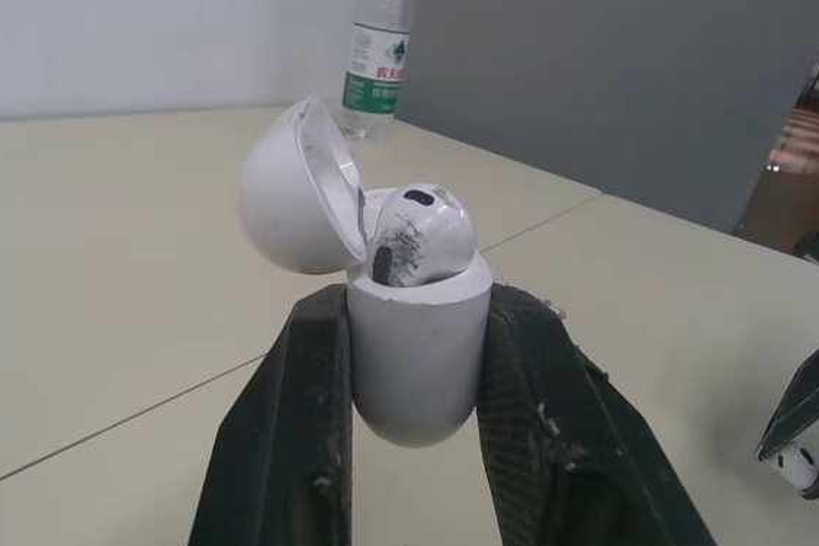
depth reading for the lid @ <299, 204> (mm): 72
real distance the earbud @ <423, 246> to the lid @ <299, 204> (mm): 17
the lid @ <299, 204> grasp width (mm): 17
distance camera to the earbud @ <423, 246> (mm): 75
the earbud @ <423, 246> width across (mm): 13
